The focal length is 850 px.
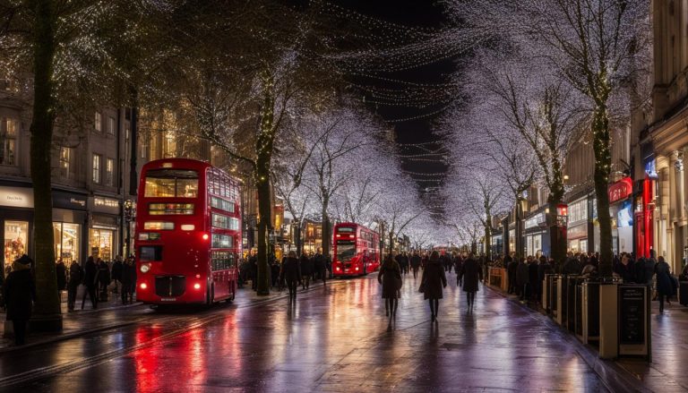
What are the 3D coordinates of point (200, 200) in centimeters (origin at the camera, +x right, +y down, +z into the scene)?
(-425, 11, 2516)

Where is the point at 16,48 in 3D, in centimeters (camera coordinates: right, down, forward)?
(-695, -314, 1806)

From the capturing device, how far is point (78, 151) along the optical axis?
39.1 m

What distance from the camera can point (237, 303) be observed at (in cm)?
3075

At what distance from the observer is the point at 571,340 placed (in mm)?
16859

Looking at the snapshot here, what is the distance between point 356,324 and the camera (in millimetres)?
20875

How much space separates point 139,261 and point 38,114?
841 centimetres

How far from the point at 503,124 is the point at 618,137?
7710 millimetres

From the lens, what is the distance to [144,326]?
21.0 m

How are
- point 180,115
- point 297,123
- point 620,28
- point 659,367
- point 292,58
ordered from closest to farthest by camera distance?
point 659,367, point 620,28, point 292,58, point 180,115, point 297,123

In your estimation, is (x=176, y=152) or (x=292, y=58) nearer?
(x=292, y=58)

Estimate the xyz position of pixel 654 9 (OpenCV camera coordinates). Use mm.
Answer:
(12125, -7313, 33219)

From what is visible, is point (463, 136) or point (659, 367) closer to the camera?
point (659, 367)

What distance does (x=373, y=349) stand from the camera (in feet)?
50.3

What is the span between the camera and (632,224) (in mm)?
40219

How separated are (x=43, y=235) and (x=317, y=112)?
23621 mm

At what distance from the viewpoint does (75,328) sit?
63.9 ft

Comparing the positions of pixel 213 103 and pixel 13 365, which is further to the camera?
pixel 213 103

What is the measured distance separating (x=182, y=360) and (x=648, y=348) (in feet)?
24.3

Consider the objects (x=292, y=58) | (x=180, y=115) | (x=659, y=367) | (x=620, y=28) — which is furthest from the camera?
(x=180, y=115)

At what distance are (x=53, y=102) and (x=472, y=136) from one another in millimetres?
30392

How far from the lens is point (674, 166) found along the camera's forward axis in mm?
31391

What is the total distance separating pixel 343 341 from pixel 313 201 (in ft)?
170
